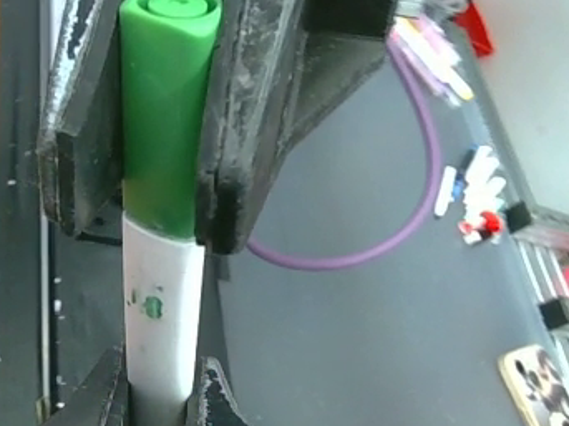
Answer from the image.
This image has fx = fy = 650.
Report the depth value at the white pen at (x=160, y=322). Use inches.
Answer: about 4.2 in
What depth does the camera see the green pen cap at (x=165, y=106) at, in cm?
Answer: about 7.6 cm
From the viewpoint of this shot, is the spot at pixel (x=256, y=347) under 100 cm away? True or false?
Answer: true
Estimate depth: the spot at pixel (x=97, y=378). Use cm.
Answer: about 11.9 cm
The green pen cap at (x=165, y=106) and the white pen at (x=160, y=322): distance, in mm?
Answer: about 44 mm
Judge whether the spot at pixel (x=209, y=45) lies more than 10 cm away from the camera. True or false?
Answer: false
